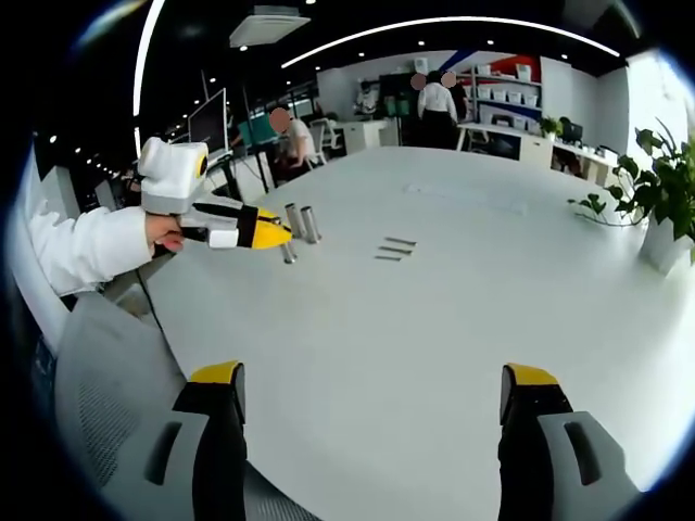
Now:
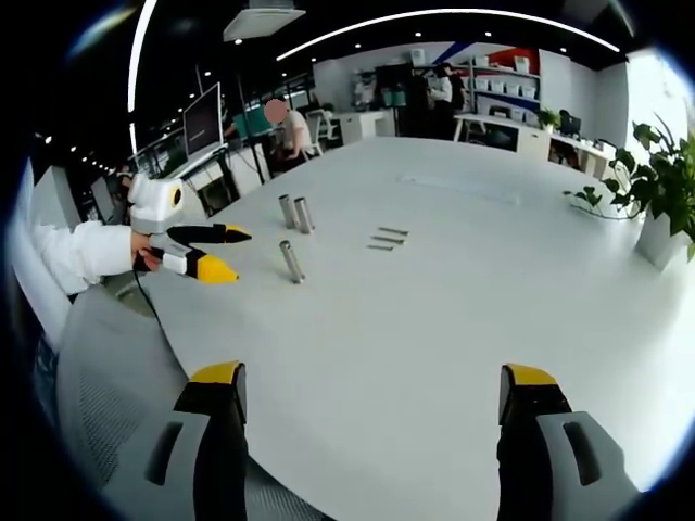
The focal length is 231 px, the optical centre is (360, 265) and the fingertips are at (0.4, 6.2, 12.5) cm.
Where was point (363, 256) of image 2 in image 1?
[370, 266]
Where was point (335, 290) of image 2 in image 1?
[341, 299]
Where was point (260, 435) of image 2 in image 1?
[260, 441]
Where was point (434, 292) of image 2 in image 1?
[442, 302]
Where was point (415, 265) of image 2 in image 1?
[421, 274]
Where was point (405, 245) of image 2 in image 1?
[413, 256]
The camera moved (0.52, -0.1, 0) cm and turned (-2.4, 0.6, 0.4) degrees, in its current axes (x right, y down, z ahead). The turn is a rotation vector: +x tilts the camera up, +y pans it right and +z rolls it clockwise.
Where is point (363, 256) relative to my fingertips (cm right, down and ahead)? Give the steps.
Same point in image 1: (370, 266)
Lens distortion: small
With the camera's turn undone = (370, 266) rotated by (2.4, -0.6, -0.4) degrees = (368, 256)
Shift in x = 368 − 363 = 5 px, too small to triangulate
Depth by eye ≈ 32.9 cm
Right of the camera = (x − centre x) × depth / focal length = (363 − 360) × 32.9 / 231 = 0.4 cm
Down from the camera = (y − centre y) × depth / focal length = (256 − 265) × 32.9 / 231 = -1.3 cm
From the fingertips = (right, down, depth) − fingertips = (0.4, -1.3, 32.9) − (0.4, 6.2, 12.5) = (0.0, -7.5, 20.4) cm
Between the fingers? no
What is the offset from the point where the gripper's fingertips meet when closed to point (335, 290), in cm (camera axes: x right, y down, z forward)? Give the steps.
Same point in image 1: (341, 299)
Lens distortion: small
With the camera's turn undone = (341, 299) rotated by (2.4, -0.6, -0.4) degrees = (339, 289)
Shift in x = 339 − 335 = 4 px, too small to triangulate
Depth by eye ≈ 28.7 cm
Right of the camera = (x − centre x) × depth / focal length = (335 − 360) × 28.7 / 231 = -3.1 cm
Down from the camera = (y − centre y) × depth / focal length = (290 − 265) × 28.7 / 231 = 3.1 cm
From the fingertips = (right, down, depth) − fingertips = (-3.1, 3.1, 28.7) − (0.4, 6.2, 12.5) = (-3.5, -3.1, 16.2) cm
Between the fingers? no
